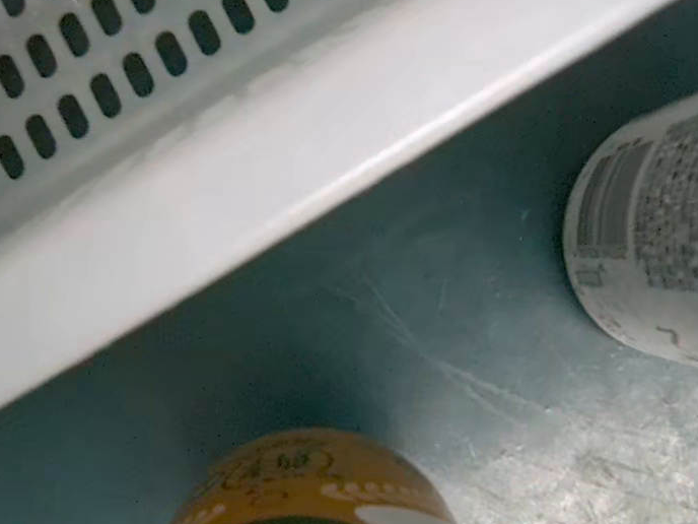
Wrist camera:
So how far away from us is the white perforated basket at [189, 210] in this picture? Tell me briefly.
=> 7.3 cm from the camera.
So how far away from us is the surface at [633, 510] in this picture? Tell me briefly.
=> 18.2 cm from the camera.
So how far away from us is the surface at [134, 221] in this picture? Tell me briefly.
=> 7.3 cm from the camera.
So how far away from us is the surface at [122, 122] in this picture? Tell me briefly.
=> 17.3 cm from the camera.
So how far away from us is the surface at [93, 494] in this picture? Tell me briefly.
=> 17.6 cm from the camera.
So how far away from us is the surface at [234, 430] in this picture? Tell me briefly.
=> 17.8 cm from the camera.
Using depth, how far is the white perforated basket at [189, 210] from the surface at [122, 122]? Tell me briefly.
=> roughly 11.1 cm
